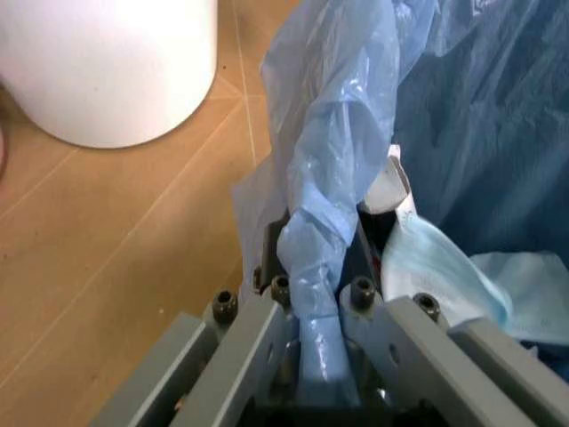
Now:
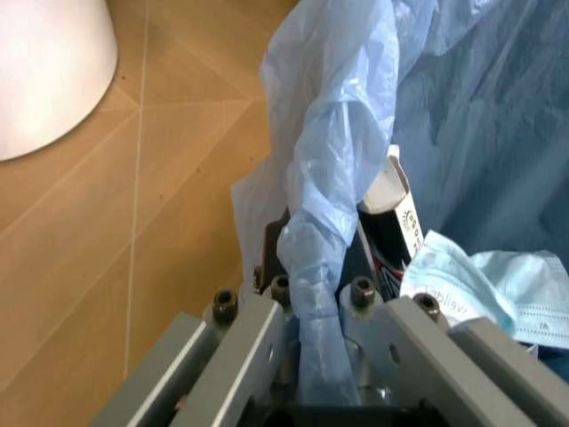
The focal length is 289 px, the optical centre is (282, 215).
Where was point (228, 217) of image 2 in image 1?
hidden
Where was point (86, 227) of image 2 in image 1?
[220, 210]
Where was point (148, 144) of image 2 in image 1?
[260, 132]
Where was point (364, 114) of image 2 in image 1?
moved
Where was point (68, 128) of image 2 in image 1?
[188, 116]
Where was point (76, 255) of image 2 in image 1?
[216, 236]
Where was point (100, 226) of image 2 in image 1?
[232, 209]
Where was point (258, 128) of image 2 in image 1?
hidden
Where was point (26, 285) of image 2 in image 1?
[177, 264]
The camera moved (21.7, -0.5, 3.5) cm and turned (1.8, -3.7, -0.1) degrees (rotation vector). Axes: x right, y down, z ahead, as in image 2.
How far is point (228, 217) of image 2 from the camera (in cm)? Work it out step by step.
Match in image 1: hidden, so can't triangulate
Estimated depth ≈ 44.6 cm
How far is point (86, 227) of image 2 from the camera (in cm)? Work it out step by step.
Match in image 1: (220, 210)
Lens distortion: small
Without the rotation = (220, 210) rotated by (-1.8, 3.7, 0.1) degrees = (239, 219)
Disparity in x = 239 − 86 = 153 px
Pixels from centre = 239 − 282 = -43 px
Depth = (focal length × move right − pixels from centre × move ahead) / disparity = (289 × 21.7 − (-43) × 3.5) / 153 = (6271.3 − (-150.5)) / 153 = 6421.8 / 153 = 42.0 cm
